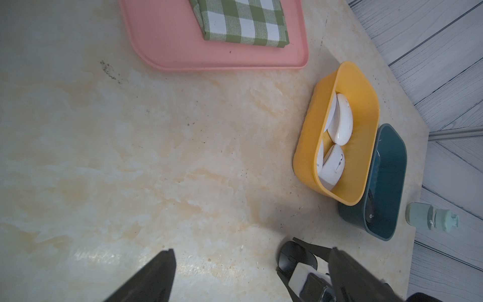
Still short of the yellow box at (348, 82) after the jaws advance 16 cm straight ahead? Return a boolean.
true
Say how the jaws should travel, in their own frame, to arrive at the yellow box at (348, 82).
209 mm right, then 62 mm up, then 314 mm forward
